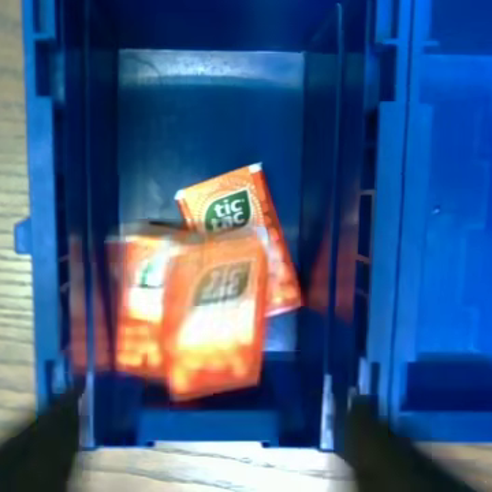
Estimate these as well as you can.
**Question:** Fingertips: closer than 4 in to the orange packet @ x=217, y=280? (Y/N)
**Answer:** Y

